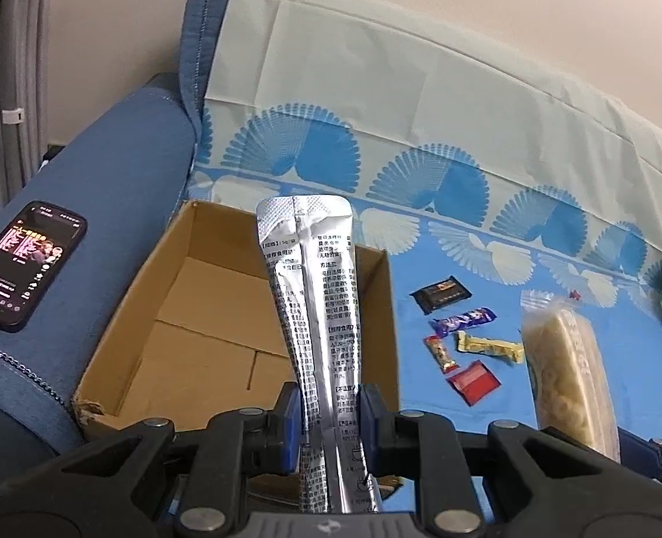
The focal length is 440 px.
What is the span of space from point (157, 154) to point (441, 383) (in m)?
0.554

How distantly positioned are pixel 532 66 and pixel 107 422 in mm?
973

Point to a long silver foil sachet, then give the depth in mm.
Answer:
(312, 294), 161 mm

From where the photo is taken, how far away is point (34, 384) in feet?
0.927

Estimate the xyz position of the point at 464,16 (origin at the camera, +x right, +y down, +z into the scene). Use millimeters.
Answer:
(299, -573, 827)

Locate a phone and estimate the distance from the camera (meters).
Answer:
[21,265], 0.328 meters

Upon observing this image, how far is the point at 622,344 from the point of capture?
0.817 meters

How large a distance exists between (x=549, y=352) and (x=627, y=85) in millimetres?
1125

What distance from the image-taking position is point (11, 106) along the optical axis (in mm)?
663

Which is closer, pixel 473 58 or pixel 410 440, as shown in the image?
pixel 410 440

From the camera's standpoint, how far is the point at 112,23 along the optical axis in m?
0.814

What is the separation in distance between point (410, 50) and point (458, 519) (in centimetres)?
85.7

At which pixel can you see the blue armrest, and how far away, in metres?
(120,160), 0.547 metres

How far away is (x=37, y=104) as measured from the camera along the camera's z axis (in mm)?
868

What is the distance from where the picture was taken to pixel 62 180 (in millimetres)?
458

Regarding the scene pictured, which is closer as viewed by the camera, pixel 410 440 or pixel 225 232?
pixel 410 440

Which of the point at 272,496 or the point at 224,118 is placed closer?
the point at 272,496

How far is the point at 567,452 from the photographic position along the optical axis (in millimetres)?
77

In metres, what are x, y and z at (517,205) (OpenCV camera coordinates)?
(0.430, -0.150, 0.934)

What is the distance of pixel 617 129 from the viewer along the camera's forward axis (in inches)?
33.96

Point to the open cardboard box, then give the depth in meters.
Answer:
(134, 365), 0.449 meters
